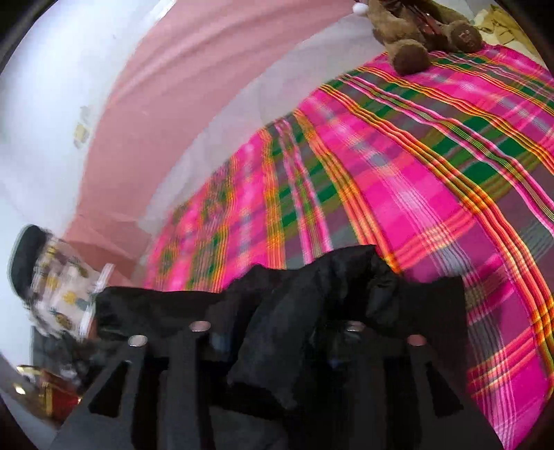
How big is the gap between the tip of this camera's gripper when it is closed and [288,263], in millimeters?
168

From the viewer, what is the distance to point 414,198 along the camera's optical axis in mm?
203

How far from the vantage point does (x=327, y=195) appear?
1.031ft

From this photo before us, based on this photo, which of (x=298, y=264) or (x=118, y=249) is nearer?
(x=298, y=264)

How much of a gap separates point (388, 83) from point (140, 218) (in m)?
1.254

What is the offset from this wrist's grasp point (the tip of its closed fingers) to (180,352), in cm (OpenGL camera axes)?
(-3.4, -0.6, 6.8)

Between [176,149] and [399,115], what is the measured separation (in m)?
0.788

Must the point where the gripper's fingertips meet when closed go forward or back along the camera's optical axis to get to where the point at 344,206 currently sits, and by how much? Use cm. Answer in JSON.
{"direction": "forward", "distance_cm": 14.8}

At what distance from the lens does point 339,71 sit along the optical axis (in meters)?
0.538

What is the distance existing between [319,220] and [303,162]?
179 mm

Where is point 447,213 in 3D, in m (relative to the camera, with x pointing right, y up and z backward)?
(0.174, 0.020, -0.163)

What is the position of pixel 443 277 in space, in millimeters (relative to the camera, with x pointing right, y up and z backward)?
(144, -38, -136)

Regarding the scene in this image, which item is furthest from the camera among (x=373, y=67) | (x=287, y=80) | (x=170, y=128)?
(x=170, y=128)

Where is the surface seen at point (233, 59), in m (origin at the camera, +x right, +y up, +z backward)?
(-0.135, 0.568, -0.516)

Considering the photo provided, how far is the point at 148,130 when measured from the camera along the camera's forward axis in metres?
0.680

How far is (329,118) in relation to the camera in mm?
461

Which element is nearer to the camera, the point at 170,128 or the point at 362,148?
the point at 362,148

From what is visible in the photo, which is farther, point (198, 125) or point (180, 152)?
point (180, 152)

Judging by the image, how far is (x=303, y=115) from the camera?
56.2 centimetres

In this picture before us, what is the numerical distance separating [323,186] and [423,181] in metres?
0.164

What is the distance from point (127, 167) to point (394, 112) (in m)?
1.039

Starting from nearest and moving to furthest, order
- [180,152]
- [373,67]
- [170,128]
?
[373,67] → [170,128] → [180,152]

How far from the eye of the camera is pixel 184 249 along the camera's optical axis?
633mm

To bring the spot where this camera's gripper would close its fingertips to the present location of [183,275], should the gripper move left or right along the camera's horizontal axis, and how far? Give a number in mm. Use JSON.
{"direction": "left", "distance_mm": 248}

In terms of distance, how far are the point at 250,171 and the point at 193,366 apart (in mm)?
569

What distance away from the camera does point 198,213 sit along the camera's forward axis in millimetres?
690

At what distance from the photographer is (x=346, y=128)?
0.390m
